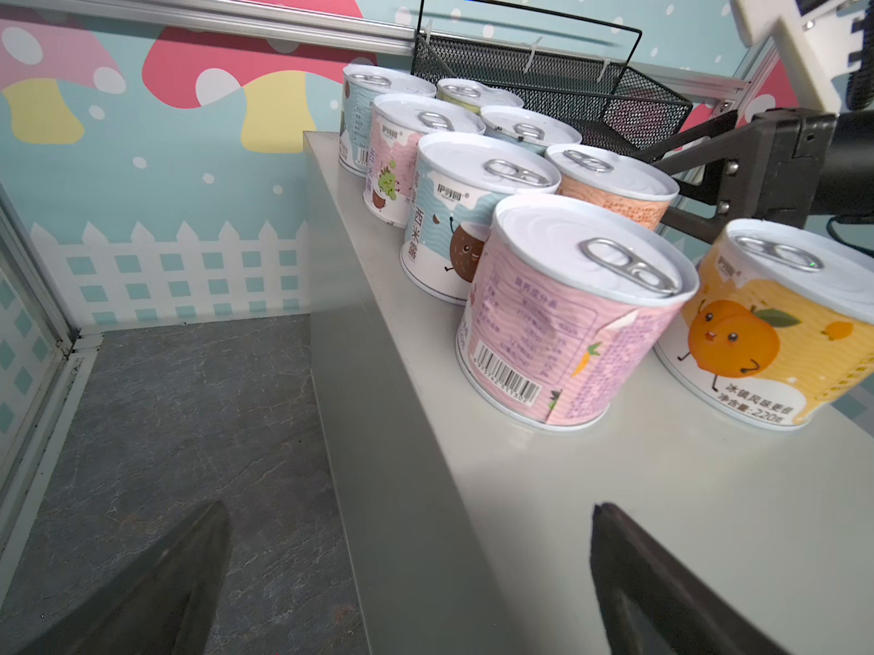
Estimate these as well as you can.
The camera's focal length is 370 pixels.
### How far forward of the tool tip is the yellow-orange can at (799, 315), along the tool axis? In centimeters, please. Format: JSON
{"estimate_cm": 5.8}

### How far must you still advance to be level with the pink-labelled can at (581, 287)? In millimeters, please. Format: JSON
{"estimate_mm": 41}

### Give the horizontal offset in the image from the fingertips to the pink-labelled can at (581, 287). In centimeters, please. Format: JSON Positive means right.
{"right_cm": 5.4}

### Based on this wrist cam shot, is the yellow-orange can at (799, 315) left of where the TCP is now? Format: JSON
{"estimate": false}

